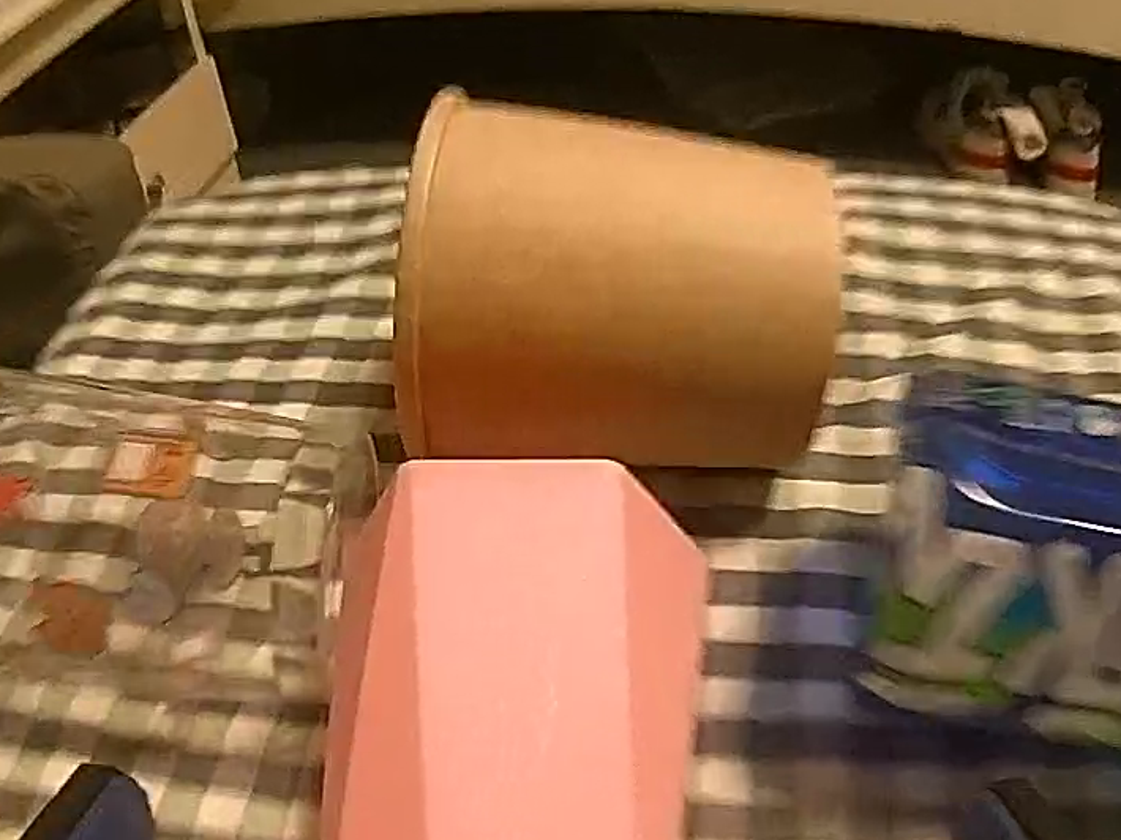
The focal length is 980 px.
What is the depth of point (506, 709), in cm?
13.5
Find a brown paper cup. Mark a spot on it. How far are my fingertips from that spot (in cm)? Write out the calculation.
Where the fingertips would meet: at (564, 768), depth: about 12.9 cm
Brown paper cup: at (605, 289), depth: about 18.2 cm
Forward = object depth - fingertip depth = 18.2 - 12.9 = 5.3 cm
Right of the fingertips: about 0.8 cm
Down from the fingertips: about -7.6 cm
Distance = sqrt(forward^2 + right^2 + down^2) = sqrt(5.3^2 + 0.8^2 + (-7.6)^2) = 9.3 cm
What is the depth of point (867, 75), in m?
1.326
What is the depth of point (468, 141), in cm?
18.5
